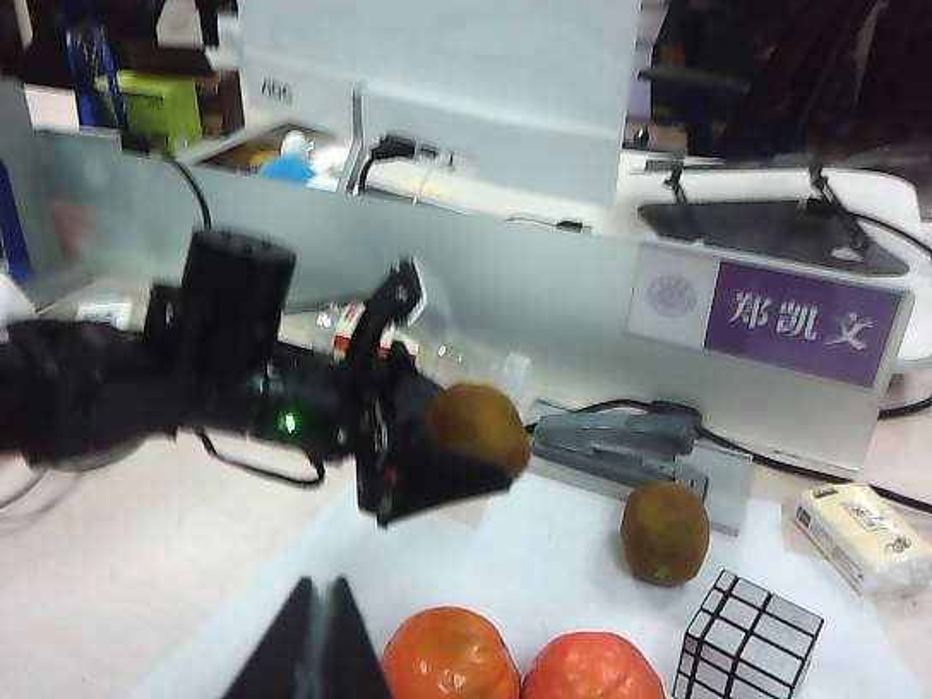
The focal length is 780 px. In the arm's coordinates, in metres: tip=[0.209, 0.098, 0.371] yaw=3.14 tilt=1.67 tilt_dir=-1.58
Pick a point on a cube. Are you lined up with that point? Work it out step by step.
Cube: pixel (747, 634)
Spot straight below the gripper: below the picture
Offset right in the picture ≈ 0.190 m
Offset up in the picture ≈ 0.238 m
Picture right, in the arm's axes = (cos(yaw), sin(yaw)) = (cos(3.14), sin(3.14)) = (-1.000, 0.002)
Picture up, in the arm's axes = (-sin(yaw), cos(yaw)) = (-0.002, -1.000)
Move = offset right * picture right + offset up * picture up = 0.190 * (-1.000, 0.002) + 0.238 * (-0.002, -1.000) = (-0.190, -0.238) m
Goal = tip + move = (0.209, 0.098) + (-0.190, -0.238) = (0.019, -0.140) m
Distance to move = sqrt((-0.190)^2 + (-0.238)^2) = 0.305 m
Lined up (within 0.02 m)? 0.305 >= 0.02, so no
